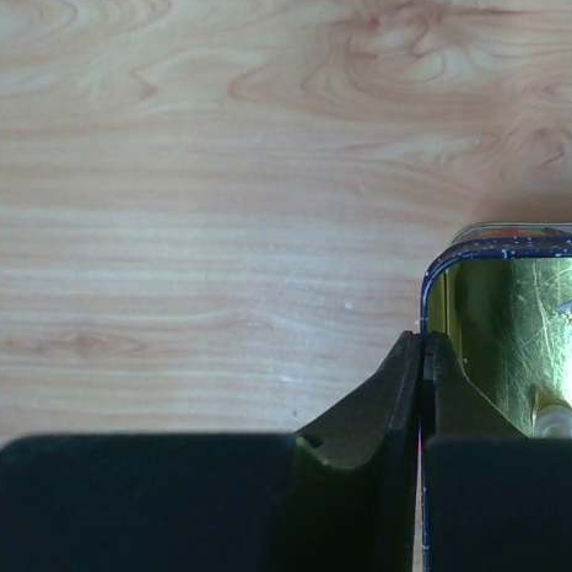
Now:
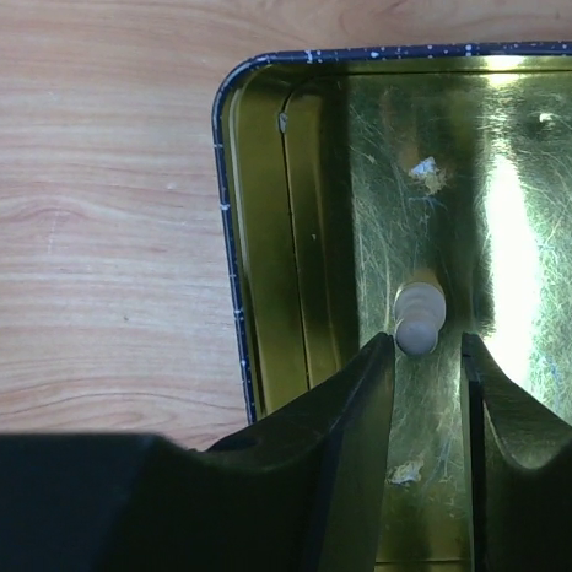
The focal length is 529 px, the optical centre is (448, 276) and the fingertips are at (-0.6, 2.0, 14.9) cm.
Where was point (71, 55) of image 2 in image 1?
[278, 199]
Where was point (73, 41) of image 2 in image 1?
[281, 187]
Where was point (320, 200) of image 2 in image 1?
[477, 332]
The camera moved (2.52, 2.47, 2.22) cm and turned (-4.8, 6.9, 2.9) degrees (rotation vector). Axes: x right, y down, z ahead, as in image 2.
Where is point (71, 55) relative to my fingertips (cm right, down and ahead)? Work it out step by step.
Same point in image 1: (278, 199)
Lens distortion: small
Without the rotation = (278, 199) rotated by (4.8, -6.9, -2.9) degrees = (196, 159)
Parallax in x = 196 - 71 = 125 px
Pixels from centre = 196 - 448 = -252 px
Depth = (focal length × move right - pixels from centre × move ahead) / parallax = (529 × 2.52 - (-252) × 2.22) / 125 = (1333.08 - (-559.44)) / 125 = 1892.52 / 125 = 15.1 cm
Right of the camera ≈ -10.9 cm
Down from the camera ≈ -6.4 cm
Offset = (right, down, depth) - fingertips = (-10.9, -6.4, 15.1) - (-0.6, 2.0, 14.9) = (-10.3, -8.4, 0.2) cm
If I closed now, would that point be between the fingertips? no
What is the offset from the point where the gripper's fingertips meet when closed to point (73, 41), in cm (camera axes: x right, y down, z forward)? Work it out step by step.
Same point in image 1: (281, 187)
Lens distortion: small
Without the rotation = (281, 187) rotated by (4.8, -6.9, -2.9) degrees = (198, 146)
Parallax in x = 198 - 73 = 125 px
Pixels from centre = 198 - 448 = -250 px
Depth = (focal length × move right - pixels from centre × move ahead) / parallax = (529 × 2.52 - (-250) × 2.22) / 125 = (1333.08 - (-555)) / 125 = 1888.08 / 125 = 15.1 cm
Right of the camera ≈ -10.9 cm
Down from the camera ≈ -6.8 cm
Offset = (right, down, depth) - fingertips = (-10.9, -6.8, 15.1) - (-0.6, 2.0, 14.9) = (-10.3, -8.8, 0.2) cm
If I closed now, would that point be between the fingertips? no
